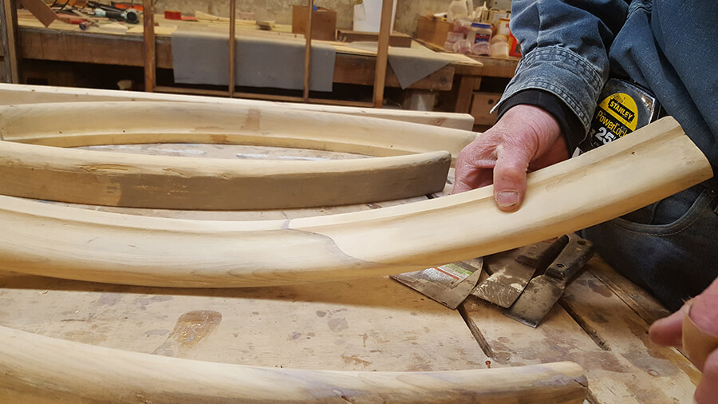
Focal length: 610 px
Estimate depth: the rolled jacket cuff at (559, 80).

Maybe 74.6 cm.

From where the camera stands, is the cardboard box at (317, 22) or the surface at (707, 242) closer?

Closer: the surface at (707, 242)

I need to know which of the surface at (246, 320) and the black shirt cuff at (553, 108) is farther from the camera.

The black shirt cuff at (553, 108), by depth.

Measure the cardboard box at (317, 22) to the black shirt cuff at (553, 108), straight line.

The distance is about 150.6 cm.

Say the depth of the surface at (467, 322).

Roughly 65.1 cm.

